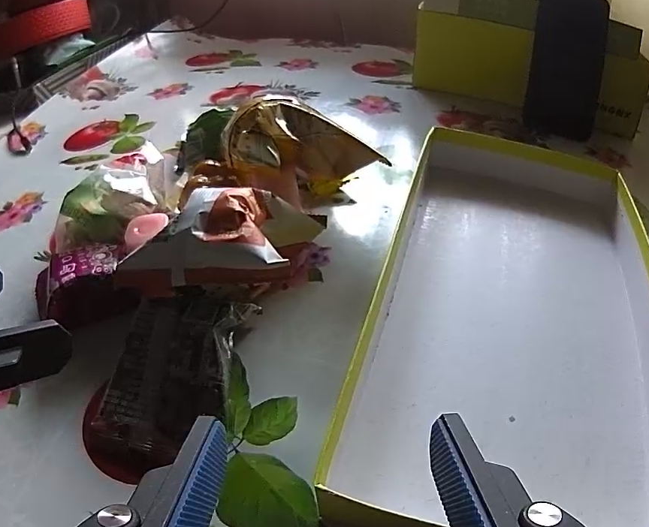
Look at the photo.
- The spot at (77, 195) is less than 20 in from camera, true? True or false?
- True
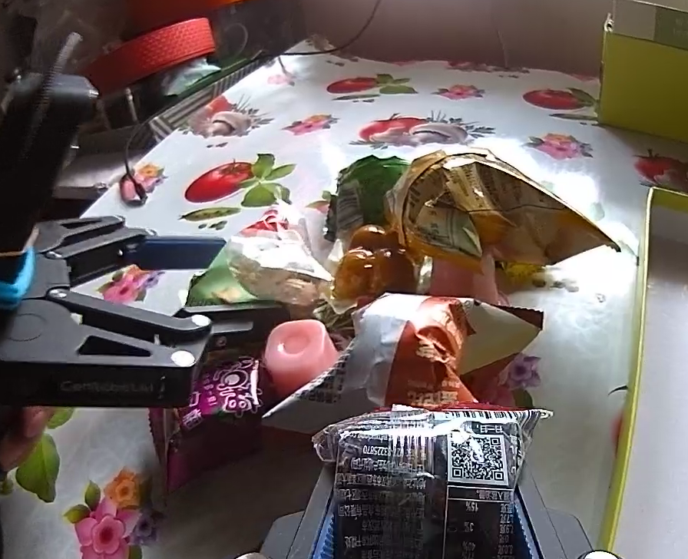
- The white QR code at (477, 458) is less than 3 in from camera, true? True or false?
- False
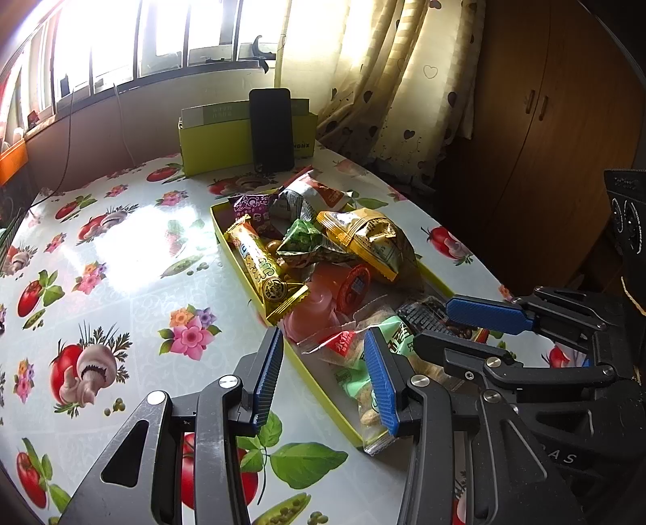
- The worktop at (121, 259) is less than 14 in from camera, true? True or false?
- True
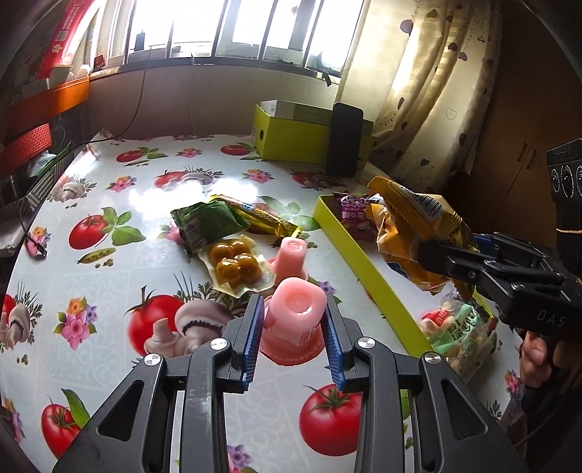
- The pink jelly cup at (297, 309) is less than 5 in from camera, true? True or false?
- True
